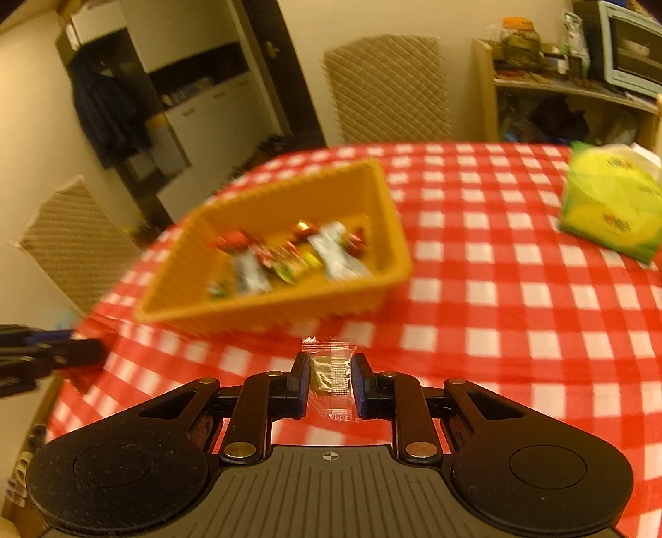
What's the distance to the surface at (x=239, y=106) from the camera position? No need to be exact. I'd estimate 241 cm.
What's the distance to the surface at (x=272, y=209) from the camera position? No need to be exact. I'd estimate 40 cm.
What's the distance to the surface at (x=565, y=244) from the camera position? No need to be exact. I'd estimate 26 cm.
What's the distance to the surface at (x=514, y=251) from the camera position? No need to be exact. I'd estimate 28 cm.
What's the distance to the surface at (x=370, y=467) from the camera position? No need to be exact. I'd estimate 5 cm.
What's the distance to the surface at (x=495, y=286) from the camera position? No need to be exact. I'd estimate 26 cm.
